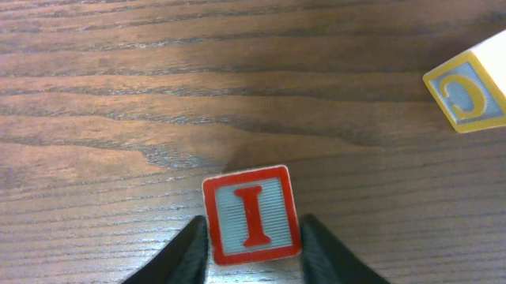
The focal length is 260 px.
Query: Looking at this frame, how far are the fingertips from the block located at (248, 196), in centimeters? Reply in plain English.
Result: Distance from the claw tips to the block located at (248, 196) is estimated at 1.8 cm.
